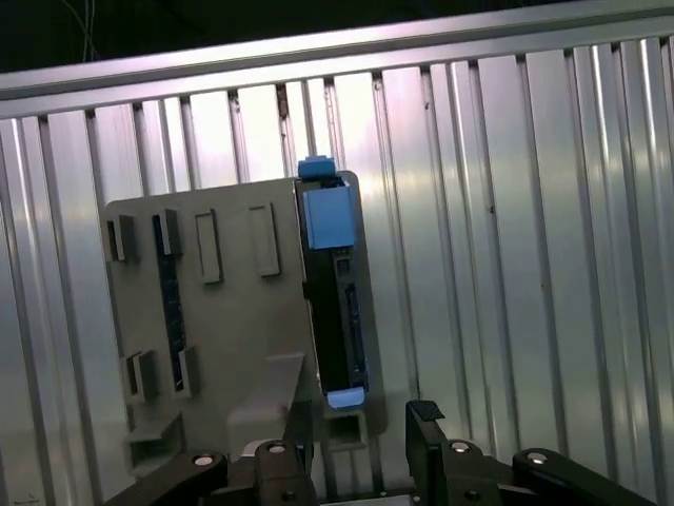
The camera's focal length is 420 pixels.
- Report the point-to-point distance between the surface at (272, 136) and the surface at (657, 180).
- 324mm
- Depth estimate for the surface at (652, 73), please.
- 343mm
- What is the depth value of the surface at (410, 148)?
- 346mm
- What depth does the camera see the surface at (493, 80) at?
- 343mm
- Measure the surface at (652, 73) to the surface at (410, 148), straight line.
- 211mm
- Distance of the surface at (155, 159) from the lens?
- 345mm
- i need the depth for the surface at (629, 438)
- 351mm
